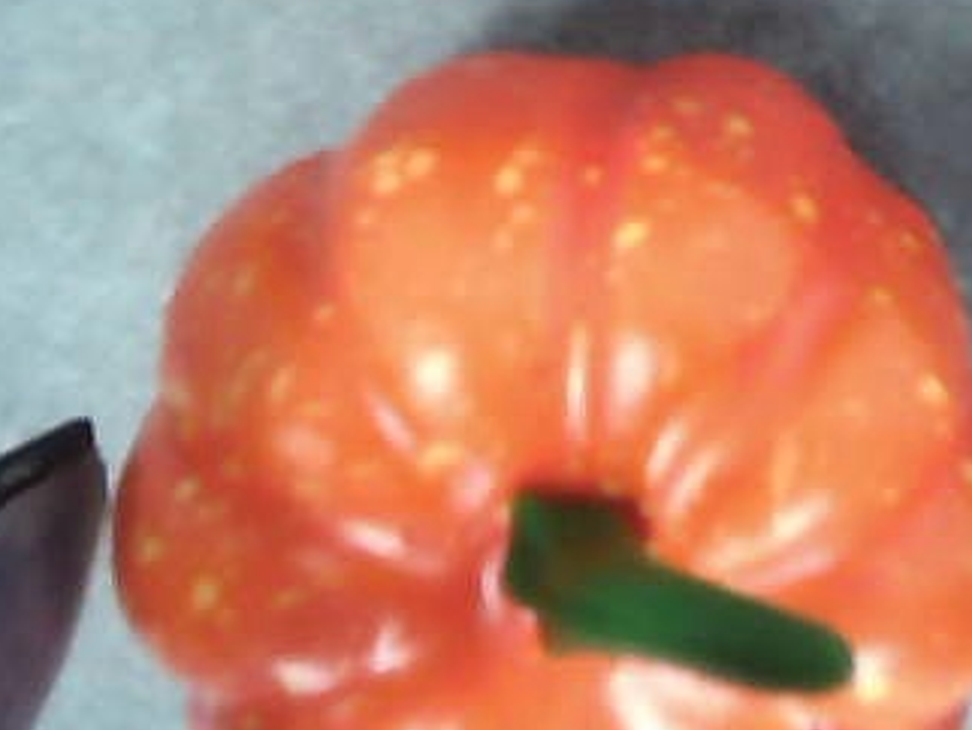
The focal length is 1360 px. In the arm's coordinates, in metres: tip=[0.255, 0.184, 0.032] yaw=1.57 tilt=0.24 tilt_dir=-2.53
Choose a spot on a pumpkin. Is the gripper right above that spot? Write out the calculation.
Pumpkin: pixel (569, 453)
Going straight down, the gripper lands at: (584, 457)
Offset right in the image ≈ 0.004 m
Offset up in the image ≈ 0.014 m
Image right, in the arm's axes = (cos(yaw), sin(yaw)) = (cos(1.57), sin(1.57)) = (0.001, 1.000)
Image up, in the arm's axes = (-sin(yaw), cos(yaw)) = (-1.000, 0.001)
Move = offset right * image right + offset up * image up = 0.004 * (0.001, 1.000) + 0.014 * (-1.000, 0.001) = (-0.014, 0.004) m
New position = tip + move = (0.255, 0.184) + (-0.014, 0.004) = (0.241, 0.188) m
Distance to move = sqrt((-0.014)^2 + 0.004^2) = 0.015 m
Lined up (within 0.02 m)? 0.015 < 0.02, so yes
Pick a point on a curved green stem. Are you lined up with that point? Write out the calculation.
Curved green stem: pixel (659, 607)
Going straight down, the gripper lands at: (584, 457)
Offset right in the image ≈ 0.011 m
Offset up in the image ≈ 0.008 m (measured parallel to the ground, though from here the point appears below the landing spot)
Image right, in the arm's axes = (cos(yaw), sin(yaw)) = (cos(1.57), sin(1.57)) = (0.001, 1.000)
Image up, in the arm's axes = (-sin(yaw), cos(yaw)) = (-1.000, 0.001)
Move = offset right * image right + offset up * image up = 0.011 * (0.001, 1.000) + 0.008 * (-1.000, 0.001) = (-0.008, 0.011) m
New position = tip + move = (0.255, 0.184) + (-0.008, 0.011) = (0.247, 0.195) m
Distance to move = sqrt((-0.008)^2 + 0.011^2) = 0.014 m
Lined up (within 0.02 m)? 0.014 < 0.02, so yes
